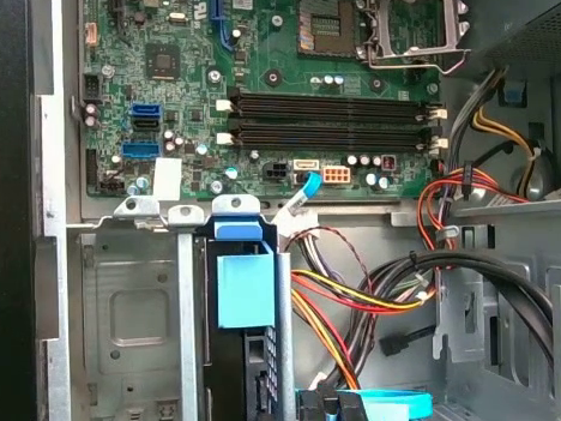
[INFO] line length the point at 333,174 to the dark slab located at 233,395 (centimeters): 18
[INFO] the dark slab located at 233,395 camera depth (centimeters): 17
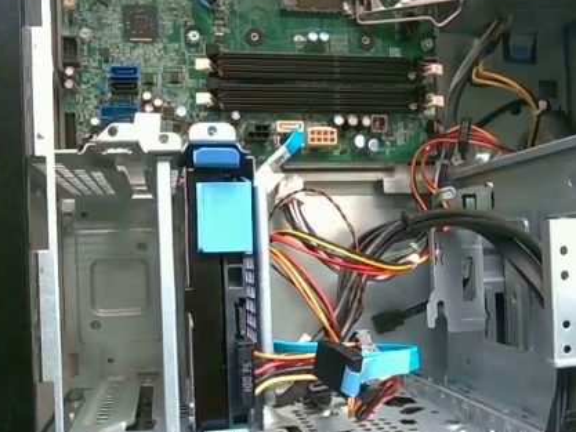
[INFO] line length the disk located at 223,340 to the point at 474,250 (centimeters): 19
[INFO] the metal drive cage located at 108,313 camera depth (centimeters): 33
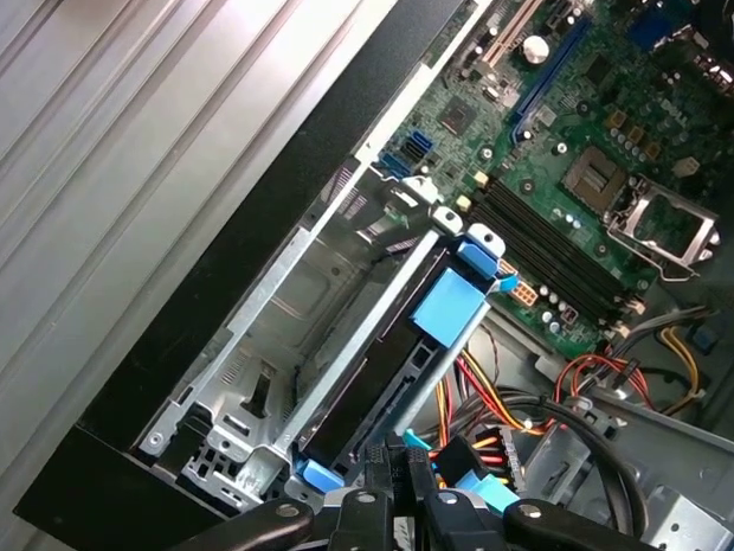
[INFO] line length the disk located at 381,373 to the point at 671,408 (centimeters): 25
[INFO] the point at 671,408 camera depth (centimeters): 32
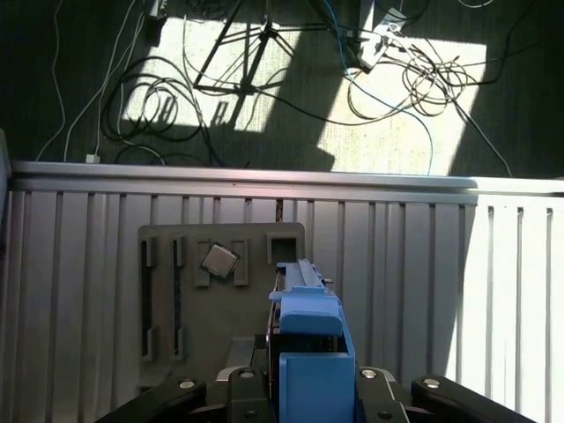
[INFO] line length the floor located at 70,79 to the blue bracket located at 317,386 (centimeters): 153
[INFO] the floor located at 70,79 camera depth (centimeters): 128
